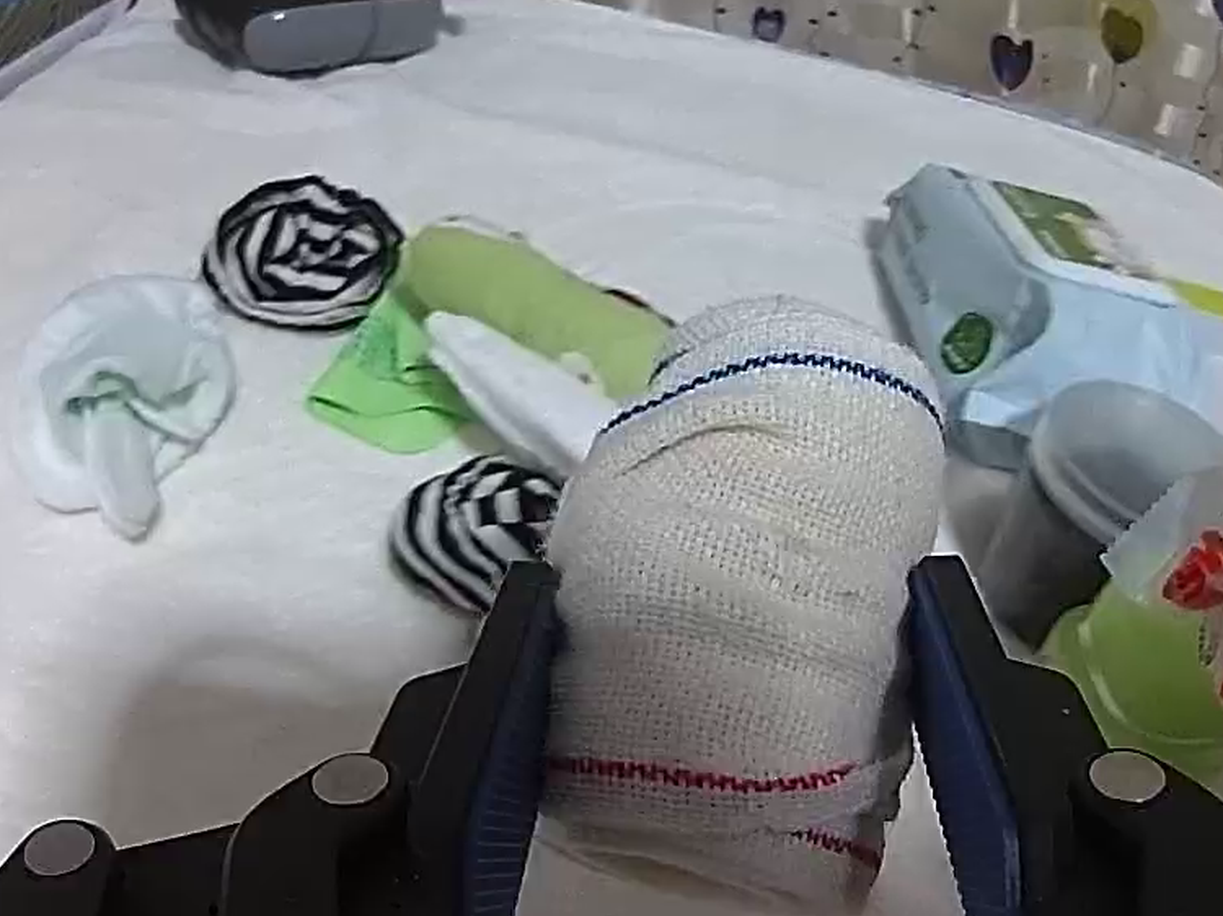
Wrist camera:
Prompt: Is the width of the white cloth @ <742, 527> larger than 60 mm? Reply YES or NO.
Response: NO

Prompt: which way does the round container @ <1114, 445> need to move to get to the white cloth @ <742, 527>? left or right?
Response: left

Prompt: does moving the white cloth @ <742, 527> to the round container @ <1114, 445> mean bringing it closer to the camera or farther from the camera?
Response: farther

